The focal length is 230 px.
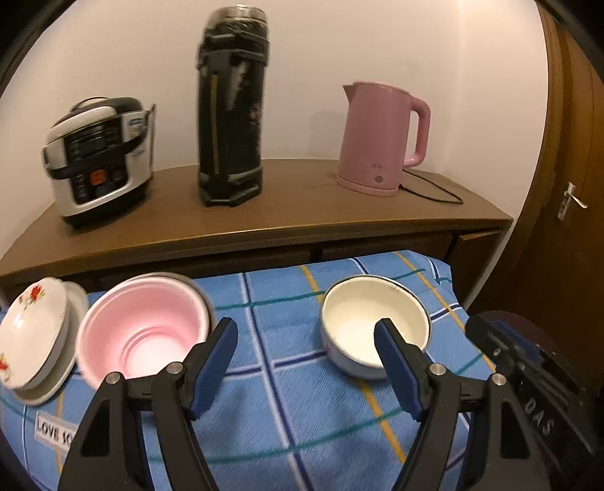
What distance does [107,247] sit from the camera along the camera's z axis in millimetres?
227

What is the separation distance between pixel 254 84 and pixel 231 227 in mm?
215

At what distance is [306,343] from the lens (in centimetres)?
21.3

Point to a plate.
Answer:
(71,339)

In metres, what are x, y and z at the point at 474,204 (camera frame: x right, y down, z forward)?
(0.499, -0.163, 0.532)

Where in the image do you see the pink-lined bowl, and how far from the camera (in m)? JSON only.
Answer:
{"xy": [145, 332], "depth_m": 0.175}

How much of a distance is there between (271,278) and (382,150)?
319mm

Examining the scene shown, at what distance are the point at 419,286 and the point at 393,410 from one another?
0.18m

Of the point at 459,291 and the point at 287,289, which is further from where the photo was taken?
the point at 459,291

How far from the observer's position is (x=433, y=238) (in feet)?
1.38

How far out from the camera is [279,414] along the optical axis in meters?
0.16

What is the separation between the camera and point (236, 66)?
0.721ft

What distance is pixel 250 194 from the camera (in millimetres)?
355

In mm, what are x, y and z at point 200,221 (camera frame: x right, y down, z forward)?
(-143, -53, 295)

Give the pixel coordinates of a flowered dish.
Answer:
(32, 329)

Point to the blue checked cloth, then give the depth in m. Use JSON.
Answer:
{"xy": [287, 378], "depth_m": 0.183}

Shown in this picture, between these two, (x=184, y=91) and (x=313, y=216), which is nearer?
(x=313, y=216)

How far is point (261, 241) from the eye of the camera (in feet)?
0.97

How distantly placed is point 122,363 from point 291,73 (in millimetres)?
689

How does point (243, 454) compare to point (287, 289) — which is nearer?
point (243, 454)

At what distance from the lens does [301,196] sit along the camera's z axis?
15.30 inches
